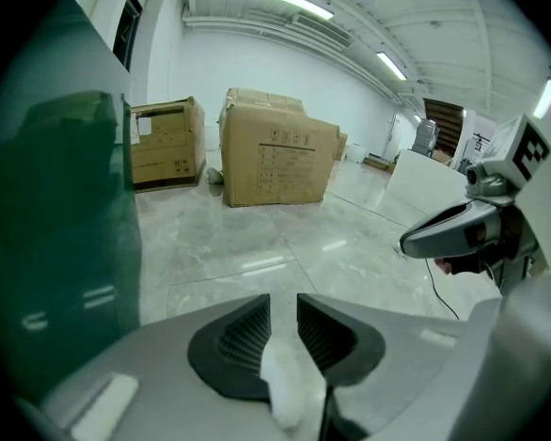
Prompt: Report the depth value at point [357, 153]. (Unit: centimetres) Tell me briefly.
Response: The scene depth at point [357, 153] is 341.5 centimetres.

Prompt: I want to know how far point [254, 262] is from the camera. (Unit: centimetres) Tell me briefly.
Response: From the lens, point [254, 262] is about 42.2 centimetres away.

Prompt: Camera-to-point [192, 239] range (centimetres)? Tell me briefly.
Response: The depth of point [192, 239] is 47.0 centimetres.

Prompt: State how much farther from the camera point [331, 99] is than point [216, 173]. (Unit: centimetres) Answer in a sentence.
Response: The distance from the camera to point [331, 99] exceeds that to point [216, 173] by 176.0 centimetres.

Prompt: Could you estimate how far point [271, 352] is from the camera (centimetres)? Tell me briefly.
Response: Point [271, 352] sits 22.7 centimetres from the camera.

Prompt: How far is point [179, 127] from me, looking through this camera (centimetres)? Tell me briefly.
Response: The distance between the lens and point [179, 127] is 62.8 centimetres.

